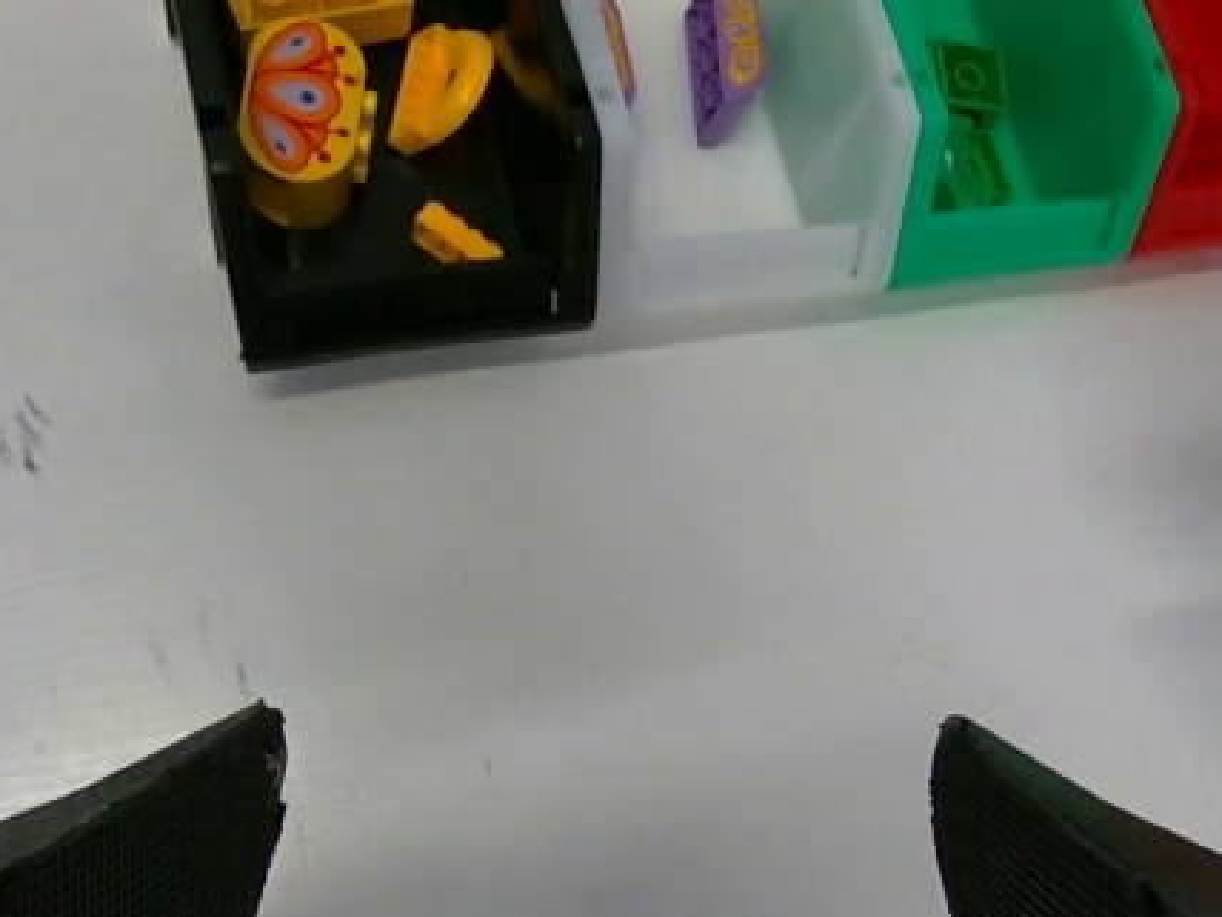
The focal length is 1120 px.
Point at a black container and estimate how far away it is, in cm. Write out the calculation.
Pixel: (338, 292)
Opposite edges: (205, 140), (586, 88)
Size in pixels = sqrt((586 - 205)**2 + (140 - 88)**2) = 385 px
True size ~ 11.8 cm
Depth = focal length * true size / size in pixels = 1120 * 11.8 / 385 = 34.3 cm
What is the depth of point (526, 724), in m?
0.39
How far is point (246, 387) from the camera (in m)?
0.38
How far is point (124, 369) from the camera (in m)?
0.37
